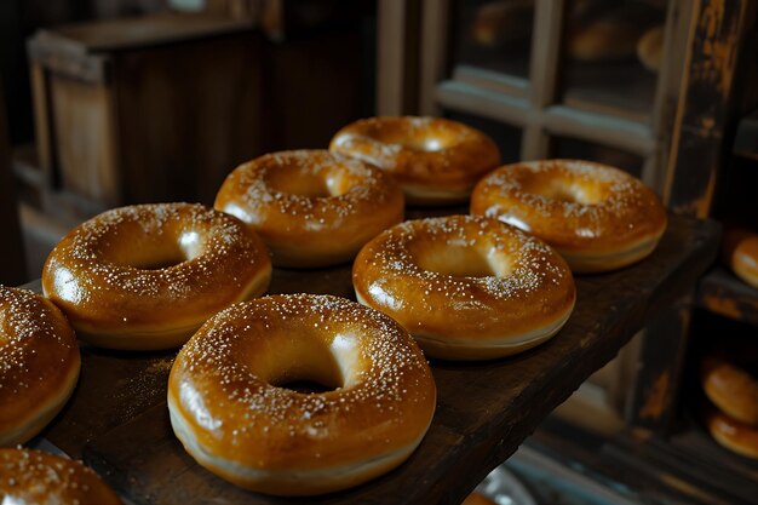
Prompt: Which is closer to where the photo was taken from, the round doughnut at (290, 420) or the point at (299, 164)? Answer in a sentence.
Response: The round doughnut at (290, 420) is closer.

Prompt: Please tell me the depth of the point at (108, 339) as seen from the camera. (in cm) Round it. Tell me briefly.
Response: About 66 centimetres.

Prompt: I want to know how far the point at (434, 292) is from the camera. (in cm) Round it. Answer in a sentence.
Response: I'd estimate 67 centimetres.

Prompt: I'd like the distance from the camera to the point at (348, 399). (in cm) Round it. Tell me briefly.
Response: Estimated at 59 centimetres.

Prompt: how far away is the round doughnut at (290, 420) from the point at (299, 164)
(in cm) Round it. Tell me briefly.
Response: 24 centimetres or so.

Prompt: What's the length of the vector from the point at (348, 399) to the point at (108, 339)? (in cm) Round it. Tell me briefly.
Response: Looks like 14 centimetres.

